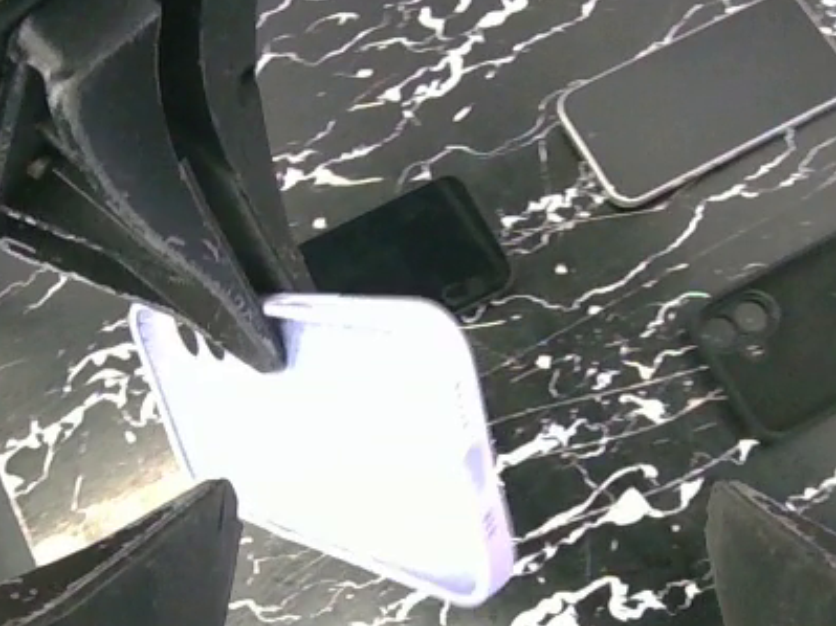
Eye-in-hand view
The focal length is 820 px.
**Question:** Tell me the along-axis distance from the gripper's tips to the black phone at pixel (x=426, y=243). In millimetres, please. Answer in a sentence.
**Answer:** The approach-axis offset between the TCP and the black phone at pixel (x=426, y=243) is 240 mm.

**Question:** Find the left/right offset of the black phone at pixel (x=426, y=243) relative to the tips of the gripper. In millimetres, please. Answer in a sentence.
**Answer:** Seen from the wrist camera, the black phone at pixel (x=426, y=243) is offset from the fingertips by 24 mm left.

